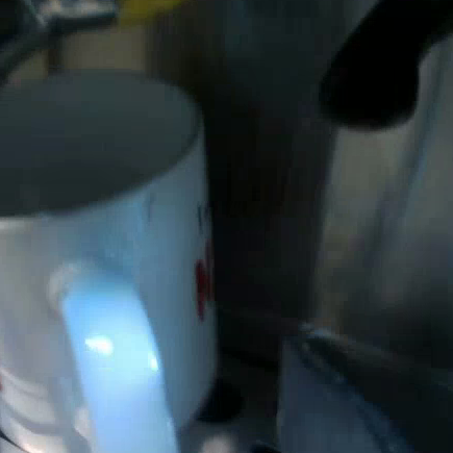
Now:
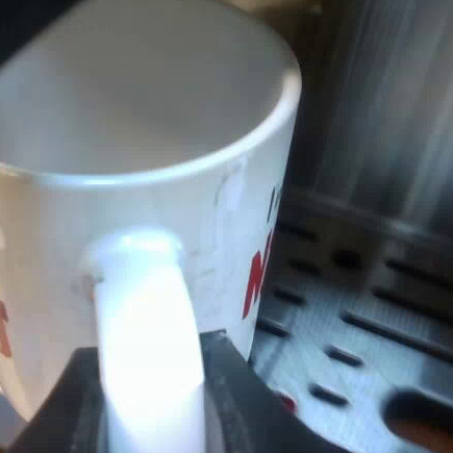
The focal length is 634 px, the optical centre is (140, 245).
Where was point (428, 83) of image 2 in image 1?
[423, 207]
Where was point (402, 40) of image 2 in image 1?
[382, 163]
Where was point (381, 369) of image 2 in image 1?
out of view
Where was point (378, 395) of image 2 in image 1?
out of view
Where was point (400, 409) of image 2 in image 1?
out of view
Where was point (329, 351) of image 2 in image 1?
out of view
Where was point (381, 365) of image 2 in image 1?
out of view
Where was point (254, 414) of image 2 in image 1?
on the gripper
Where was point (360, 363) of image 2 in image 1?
out of view
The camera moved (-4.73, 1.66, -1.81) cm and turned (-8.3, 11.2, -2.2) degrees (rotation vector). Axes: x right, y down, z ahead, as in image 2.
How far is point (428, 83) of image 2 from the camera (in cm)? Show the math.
Same point in image 1: (423, 207)
Lens distortion: small
Corrected for the turn = (423, 207) rotated by (8.3, -11.2, 2.2) degrees = (291, 127)
Parallax in x = 291 - 428 = -137 px
Pixels from centre = 291 - 140 = 151 px
Depth = (focal length × move right - pixels from centre × move ahead) / parallax = (634 × (-4.73) - 151 × (-1.81)) / (-137) = (-2998.82 - (-273.31)) / (-137) = -2725.51 / (-137) = 19.9 cm
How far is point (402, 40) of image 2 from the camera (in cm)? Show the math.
Same point in image 1: (382, 163)
Lens distortion: small
Corrected for the turn = (382, 163) rotated by (8.3, -11.2, 2.2) degrees = (257, 81)
Parallax in x = 257 - 402 = -145 px
Pixels from centre = 257 - 140 = 117 px
Depth = (focal length × move right - pixels from centre × move ahead) / parallax = (634 × (-4.73) - 117 × (-1.81)) / (-145) = (-2998.82 - (-211.77)) / (-145) = -2787.05 / (-145) = 19.2 cm
